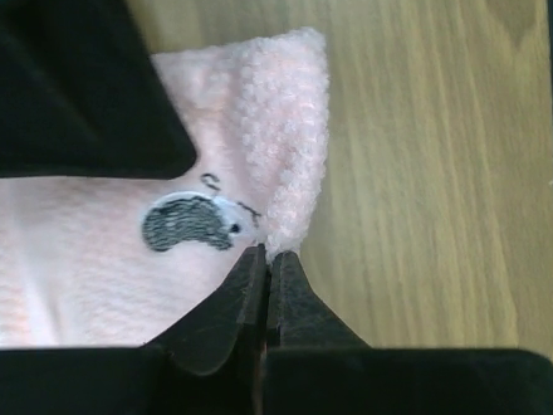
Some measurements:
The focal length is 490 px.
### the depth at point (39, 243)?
about 18.3 centimeters

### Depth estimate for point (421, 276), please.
about 21.2 centimeters

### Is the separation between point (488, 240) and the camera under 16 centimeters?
no

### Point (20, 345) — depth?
about 18.6 centimeters

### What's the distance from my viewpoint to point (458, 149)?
about 20.3 centimeters

